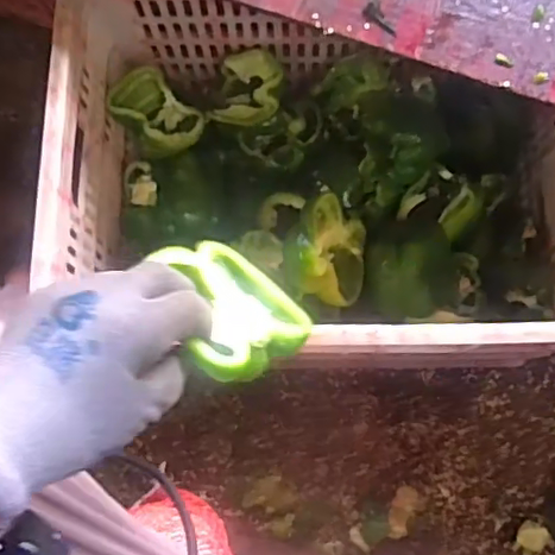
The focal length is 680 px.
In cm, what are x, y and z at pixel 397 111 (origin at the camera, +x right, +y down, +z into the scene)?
(13.5, -18.6, 75.0)

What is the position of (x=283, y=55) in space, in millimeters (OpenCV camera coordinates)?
(8, -248, 752)

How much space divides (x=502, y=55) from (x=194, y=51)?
0.364 meters

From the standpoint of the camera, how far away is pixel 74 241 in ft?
2.039

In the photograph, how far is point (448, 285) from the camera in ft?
2.253

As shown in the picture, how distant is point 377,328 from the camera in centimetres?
54.2

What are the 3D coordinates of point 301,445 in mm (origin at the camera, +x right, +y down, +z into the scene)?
(29, 198, 802)

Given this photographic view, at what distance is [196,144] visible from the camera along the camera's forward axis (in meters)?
0.774

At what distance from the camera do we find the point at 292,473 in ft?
2.615

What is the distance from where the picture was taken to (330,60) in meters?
0.762

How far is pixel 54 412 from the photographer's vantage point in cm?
28.1

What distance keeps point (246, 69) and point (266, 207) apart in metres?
0.160

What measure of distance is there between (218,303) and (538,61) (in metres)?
0.340

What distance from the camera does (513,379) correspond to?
0.809 meters

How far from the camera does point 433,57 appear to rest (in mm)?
533
